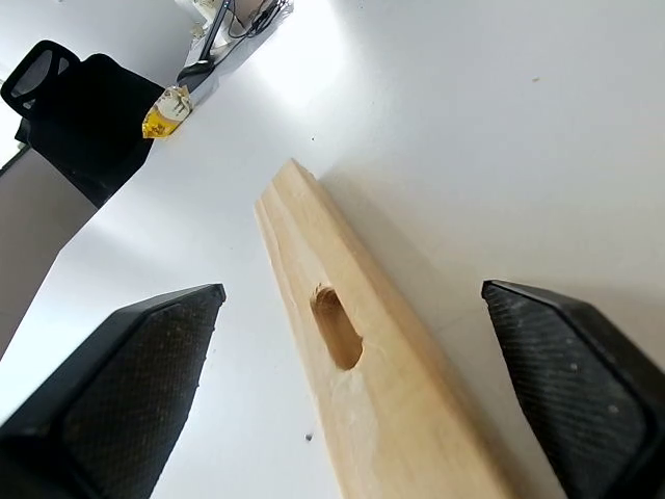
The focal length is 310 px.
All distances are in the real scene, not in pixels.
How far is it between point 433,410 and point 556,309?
1.44 inches

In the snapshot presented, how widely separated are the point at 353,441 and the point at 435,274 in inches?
2.59

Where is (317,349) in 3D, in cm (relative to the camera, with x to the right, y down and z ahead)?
(-0.8, 2.4, 9.6)

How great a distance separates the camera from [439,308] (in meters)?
0.11

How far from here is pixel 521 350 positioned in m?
0.08

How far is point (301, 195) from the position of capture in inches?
5.58

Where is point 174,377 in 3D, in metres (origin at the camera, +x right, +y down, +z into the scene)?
(-0.039, 0.025, 0.073)

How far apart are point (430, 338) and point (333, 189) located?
0.11m

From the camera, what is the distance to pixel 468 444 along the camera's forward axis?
74 millimetres

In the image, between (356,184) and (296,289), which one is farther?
(356,184)

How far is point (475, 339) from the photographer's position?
9.8 centimetres

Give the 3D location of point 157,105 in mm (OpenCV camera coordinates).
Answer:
(-346, -308, 590)

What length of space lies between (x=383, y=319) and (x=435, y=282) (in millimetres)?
30

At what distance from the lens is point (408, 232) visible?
13.6cm

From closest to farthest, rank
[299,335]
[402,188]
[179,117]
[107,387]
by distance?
[107,387], [299,335], [402,188], [179,117]

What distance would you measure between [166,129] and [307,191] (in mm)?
587

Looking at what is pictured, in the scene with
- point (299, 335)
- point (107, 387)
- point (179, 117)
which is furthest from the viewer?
point (179, 117)

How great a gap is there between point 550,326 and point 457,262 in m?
0.05

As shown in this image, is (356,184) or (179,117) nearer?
(356,184)

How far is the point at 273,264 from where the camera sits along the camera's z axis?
0.431 feet

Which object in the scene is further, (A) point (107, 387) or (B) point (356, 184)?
(B) point (356, 184)

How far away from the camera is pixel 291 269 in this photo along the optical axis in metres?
0.12

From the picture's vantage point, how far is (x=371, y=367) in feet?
0.29
